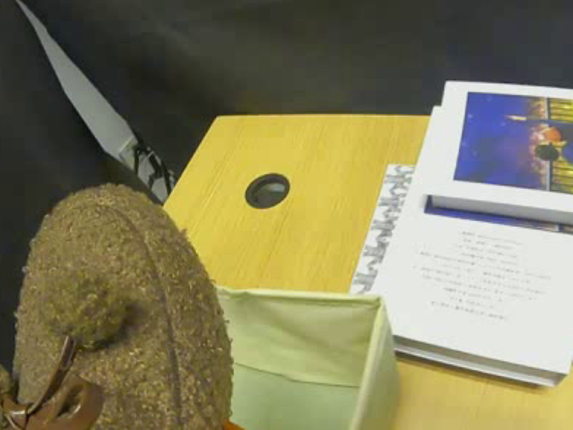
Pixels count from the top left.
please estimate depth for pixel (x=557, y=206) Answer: 33.2 cm.
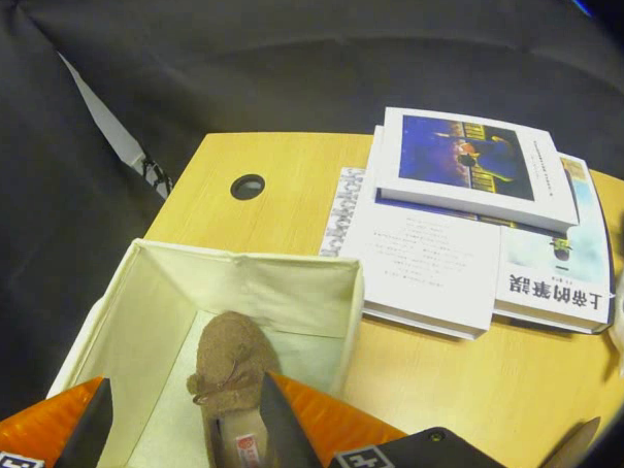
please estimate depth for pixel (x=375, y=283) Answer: 31.8 cm.
